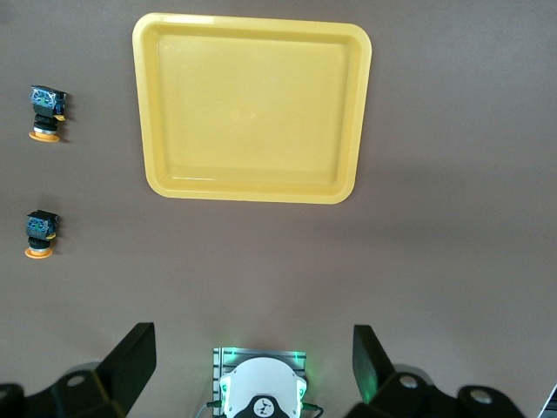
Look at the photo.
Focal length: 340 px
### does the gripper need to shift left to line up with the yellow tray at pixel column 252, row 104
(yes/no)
yes

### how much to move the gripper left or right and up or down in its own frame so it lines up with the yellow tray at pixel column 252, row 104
29 millimeters to the left / 182 millimeters up

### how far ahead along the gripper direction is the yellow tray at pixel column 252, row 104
about 382 millimeters

